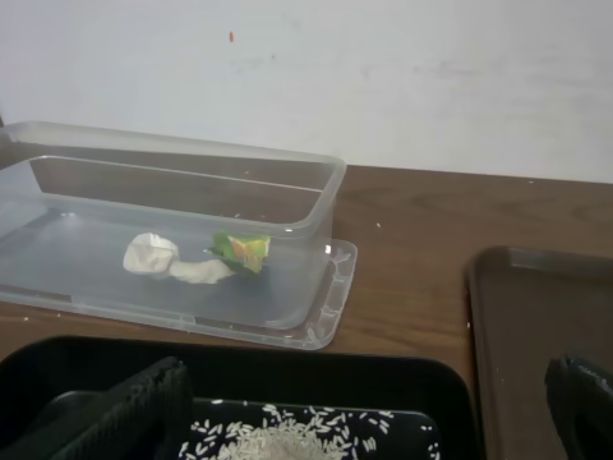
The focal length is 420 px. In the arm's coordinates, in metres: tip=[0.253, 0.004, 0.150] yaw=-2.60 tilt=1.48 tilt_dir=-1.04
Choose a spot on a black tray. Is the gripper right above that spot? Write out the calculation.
Black tray: at (55, 372)
Where the gripper would land: below the picture
Offset right in the picture ≈ -0.183 m
Offset up in the picture ≈ 0.109 m
Picture right, in the arm's axes = (cos(yaw), sin(yaw)) = (cos(-2.60), sin(-2.60)) = (-0.857, -0.516)
Picture up, in the arm's axes = (-sin(yaw), cos(yaw)) = (0.516, -0.857)
Move = offset right · picture right + offset up · picture up = -0.183 · (-0.857, -0.516) + 0.109 · (0.516, -0.857) = (0.213, 0.001) m
New position = tip + move = (0.253, 0.004) + (0.213, 0.001) = (0.466, 0.005) m
Length of the move = √(0.213² + 0.001²) = 0.213 m
Lined up (within 0.02 m)? 0.213 ≥ 0.02, so no
